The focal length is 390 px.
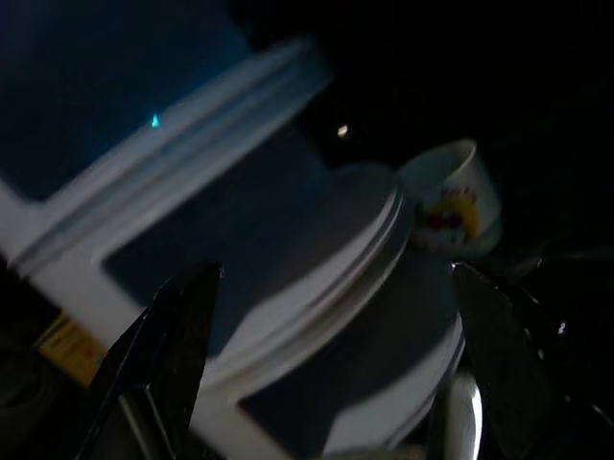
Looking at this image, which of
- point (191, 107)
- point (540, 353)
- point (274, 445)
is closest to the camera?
point (540, 353)

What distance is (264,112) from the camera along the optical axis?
18.0cm

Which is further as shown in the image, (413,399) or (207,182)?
(413,399)

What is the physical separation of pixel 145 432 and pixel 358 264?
0.505 ft

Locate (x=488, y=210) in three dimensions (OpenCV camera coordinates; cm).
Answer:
(14.4, -1.1, 30.6)

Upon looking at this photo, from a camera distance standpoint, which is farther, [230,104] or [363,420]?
[363,420]

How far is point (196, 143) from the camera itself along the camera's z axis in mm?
171

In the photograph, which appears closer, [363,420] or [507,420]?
[507,420]

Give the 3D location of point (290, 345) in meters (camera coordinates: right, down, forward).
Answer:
(-0.008, 0.063, 0.203)

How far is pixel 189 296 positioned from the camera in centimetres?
8.4

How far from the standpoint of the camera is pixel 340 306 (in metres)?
0.20

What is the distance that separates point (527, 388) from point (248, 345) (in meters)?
0.15

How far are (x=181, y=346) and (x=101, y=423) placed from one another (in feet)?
0.07

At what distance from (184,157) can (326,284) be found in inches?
3.70

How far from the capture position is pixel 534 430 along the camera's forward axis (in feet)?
0.23

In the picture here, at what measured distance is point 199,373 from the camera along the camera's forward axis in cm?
8.8

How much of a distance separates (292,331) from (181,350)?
0.424ft

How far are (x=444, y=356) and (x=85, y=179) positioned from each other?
0.741 feet

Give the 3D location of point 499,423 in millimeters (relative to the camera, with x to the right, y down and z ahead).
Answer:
(41, 42, 82)

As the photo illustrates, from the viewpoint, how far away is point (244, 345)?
0.677 ft

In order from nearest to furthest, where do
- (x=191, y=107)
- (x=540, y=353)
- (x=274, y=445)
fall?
(x=540, y=353)
(x=191, y=107)
(x=274, y=445)

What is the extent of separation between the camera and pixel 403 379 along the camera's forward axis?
0.25m

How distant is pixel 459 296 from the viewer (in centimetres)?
10.6
